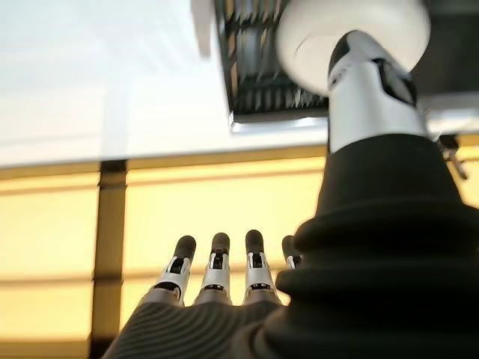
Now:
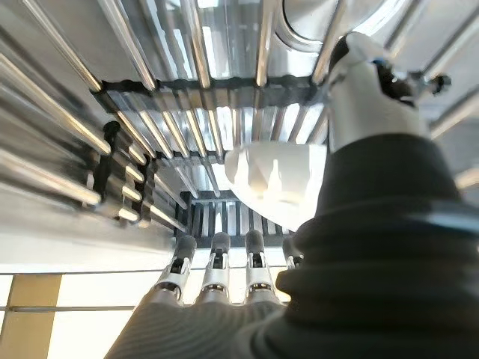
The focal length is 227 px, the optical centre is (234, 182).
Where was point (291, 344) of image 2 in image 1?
on the gripper
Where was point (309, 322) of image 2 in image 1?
on the gripper
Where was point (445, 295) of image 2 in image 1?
on the gripper
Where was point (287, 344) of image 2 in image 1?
on the gripper
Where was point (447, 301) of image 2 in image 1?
on the gripper
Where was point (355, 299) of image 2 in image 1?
on the gripper
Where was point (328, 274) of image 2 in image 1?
on the gripper
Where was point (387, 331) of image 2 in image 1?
on the gripper
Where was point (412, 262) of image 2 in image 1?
on the gripper
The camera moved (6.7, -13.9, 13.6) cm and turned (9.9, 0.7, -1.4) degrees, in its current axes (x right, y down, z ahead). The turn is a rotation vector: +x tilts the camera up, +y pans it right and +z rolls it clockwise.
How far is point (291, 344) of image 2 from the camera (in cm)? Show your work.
Match in image 1: it moves with the camera, so can't triangulate
Estimated depth ≈ 4.9 cm
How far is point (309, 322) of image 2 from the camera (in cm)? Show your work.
Match in image 1: it moves with the camera, so can't triangulate
Estimated depth ≈ 5.0 cm
